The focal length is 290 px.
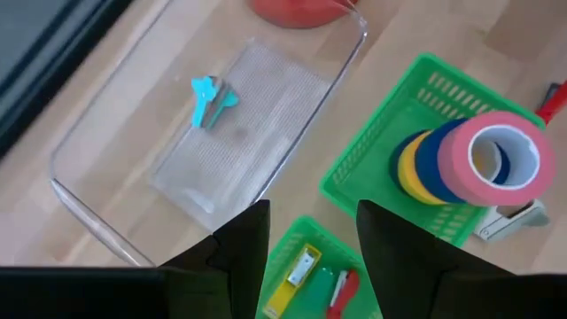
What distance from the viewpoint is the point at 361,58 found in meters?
0.319

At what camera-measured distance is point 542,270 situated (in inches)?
10.15

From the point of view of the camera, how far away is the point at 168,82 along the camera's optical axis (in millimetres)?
339

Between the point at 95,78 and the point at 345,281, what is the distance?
37.1cm

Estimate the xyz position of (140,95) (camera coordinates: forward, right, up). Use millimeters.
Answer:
(340, -174, 80)

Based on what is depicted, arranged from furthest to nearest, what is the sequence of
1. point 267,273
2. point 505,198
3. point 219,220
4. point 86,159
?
point 86,159 > point 219,220 > point 267,273 > point 505,198

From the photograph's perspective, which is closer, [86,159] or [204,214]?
[204,214]

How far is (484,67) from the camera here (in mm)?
300

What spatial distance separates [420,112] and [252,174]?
0.612ft

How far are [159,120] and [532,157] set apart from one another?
1.122 ft

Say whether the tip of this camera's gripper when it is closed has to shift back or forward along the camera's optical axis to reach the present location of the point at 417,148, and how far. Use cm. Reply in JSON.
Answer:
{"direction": "forward", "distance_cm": 12.4}

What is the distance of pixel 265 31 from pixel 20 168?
334 mm

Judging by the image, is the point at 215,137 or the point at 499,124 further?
the point at 215,137

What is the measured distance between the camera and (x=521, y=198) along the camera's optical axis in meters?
0.178

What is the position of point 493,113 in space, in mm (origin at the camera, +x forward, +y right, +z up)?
(189, 138, 32)

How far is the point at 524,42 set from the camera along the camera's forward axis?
11.82 inches

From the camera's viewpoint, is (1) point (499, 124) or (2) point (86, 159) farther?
(2) point (86, 159)

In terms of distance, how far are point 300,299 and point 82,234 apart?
248 millimetres

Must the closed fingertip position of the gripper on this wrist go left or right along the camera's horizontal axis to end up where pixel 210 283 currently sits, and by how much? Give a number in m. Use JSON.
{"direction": "left", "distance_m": 0.023}

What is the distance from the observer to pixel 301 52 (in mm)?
327

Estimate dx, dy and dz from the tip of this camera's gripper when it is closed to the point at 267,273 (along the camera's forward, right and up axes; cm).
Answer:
(14.1, -2.6, -7.8)

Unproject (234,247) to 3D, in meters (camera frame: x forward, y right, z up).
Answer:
(0.067, -0.012, -0.020)

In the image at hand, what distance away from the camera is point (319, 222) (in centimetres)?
28.9

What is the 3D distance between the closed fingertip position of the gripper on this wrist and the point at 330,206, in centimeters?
18.6

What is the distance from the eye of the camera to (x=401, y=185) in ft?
0.866

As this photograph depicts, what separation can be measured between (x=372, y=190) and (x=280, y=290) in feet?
0.429

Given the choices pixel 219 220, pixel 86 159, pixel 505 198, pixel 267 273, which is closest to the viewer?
pixel 505 198
